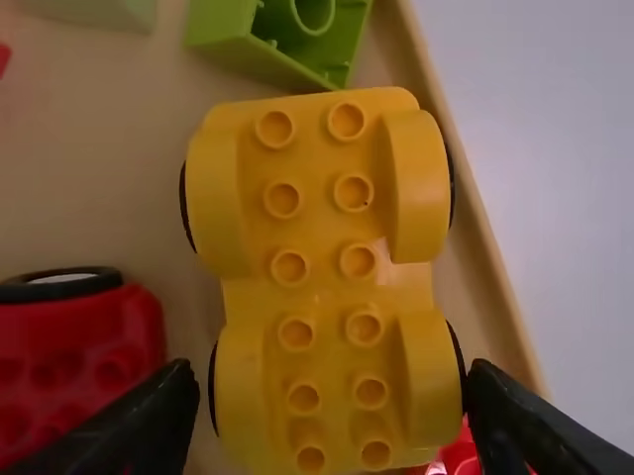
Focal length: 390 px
What lateral offset do the fingertips have to make up to be aligned with the red wheeled block at (80,367)? Answer: 6.2 centimeters left
What is the projected distance from the fingertips to the light green block at (233,42) along the approach direction? Answer: around 2.5 centimeters
Sideways and up-down adjustment to point the claw at the light green block at (233,42)? Answer: 2.1 centimeters left, 7.5 centimeters up
